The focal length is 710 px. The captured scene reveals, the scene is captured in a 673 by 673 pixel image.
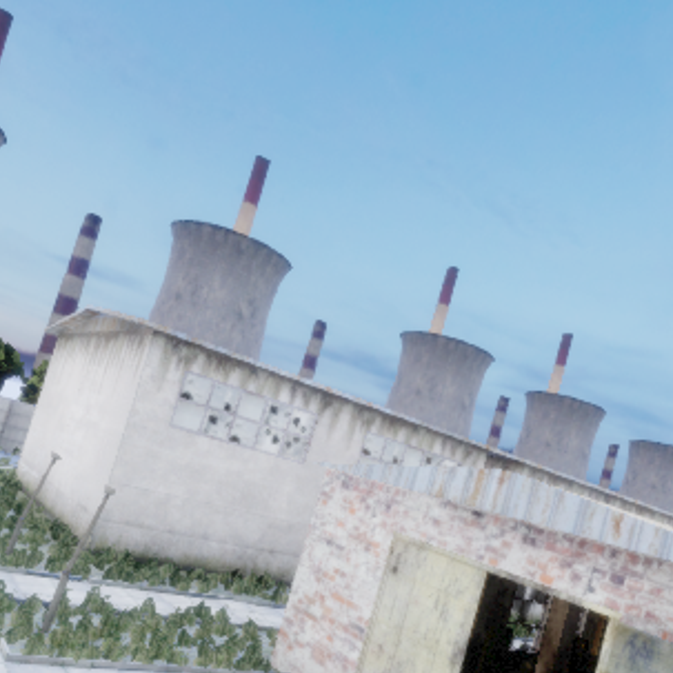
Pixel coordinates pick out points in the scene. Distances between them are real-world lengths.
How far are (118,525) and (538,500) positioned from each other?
57.5 feet

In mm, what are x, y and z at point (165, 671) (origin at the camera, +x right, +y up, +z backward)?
(-3529, -7021, -14234)

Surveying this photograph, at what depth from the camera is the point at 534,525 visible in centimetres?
1140

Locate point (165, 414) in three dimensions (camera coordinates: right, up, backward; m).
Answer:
(-5.86, -2.97, -25.48)

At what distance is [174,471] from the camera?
25539 mm

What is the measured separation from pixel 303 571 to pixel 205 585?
703cm

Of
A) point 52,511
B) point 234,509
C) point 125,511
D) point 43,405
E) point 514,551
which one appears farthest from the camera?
point 43,405

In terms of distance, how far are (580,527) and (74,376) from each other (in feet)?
91.4

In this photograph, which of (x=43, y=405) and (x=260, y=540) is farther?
(x=43, y=405)

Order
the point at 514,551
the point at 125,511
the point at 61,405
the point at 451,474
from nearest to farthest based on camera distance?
the point at 514,551 < the point at 451,474 < the point at 125,511 < the point at 61,405

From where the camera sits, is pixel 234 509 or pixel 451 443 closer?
pixel 234 509

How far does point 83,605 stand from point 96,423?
38.7 ft

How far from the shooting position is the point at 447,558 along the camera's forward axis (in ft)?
42.0

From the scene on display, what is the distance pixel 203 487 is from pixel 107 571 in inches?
220

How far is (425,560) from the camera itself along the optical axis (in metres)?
13.3

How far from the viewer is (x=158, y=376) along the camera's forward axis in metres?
25.4

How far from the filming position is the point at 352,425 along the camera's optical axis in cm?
2929

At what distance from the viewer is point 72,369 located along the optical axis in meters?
34.3

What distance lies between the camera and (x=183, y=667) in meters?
14.4

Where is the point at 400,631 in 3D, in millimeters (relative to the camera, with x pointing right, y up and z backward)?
(1258, -5855, -13142)

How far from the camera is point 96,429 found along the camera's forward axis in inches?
1089

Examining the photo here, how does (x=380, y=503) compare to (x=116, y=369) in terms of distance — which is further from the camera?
(x=116, y=369)

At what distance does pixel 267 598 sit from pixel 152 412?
7620 mm
